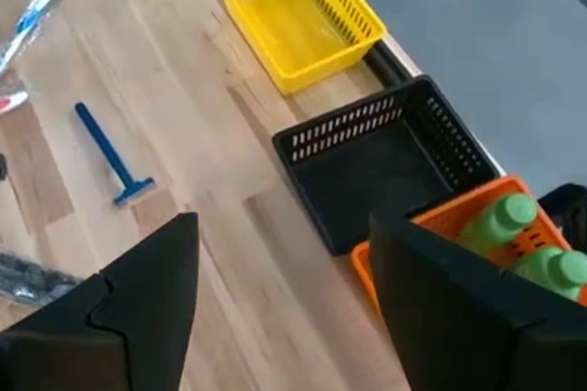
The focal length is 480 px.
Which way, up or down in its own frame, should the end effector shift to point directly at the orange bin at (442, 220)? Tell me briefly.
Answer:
Move down.
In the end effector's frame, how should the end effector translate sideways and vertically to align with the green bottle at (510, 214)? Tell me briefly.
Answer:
It's 0.169 m to the right and 0.102 m down.
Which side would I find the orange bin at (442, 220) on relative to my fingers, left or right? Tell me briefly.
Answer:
For the orange bin at (442, 220), it's right.
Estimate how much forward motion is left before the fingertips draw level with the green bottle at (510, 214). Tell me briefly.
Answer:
Roughly 0.192 m ahead of the tips.
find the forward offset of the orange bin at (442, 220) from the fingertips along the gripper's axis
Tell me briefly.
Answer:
Around 0.238 m forward.
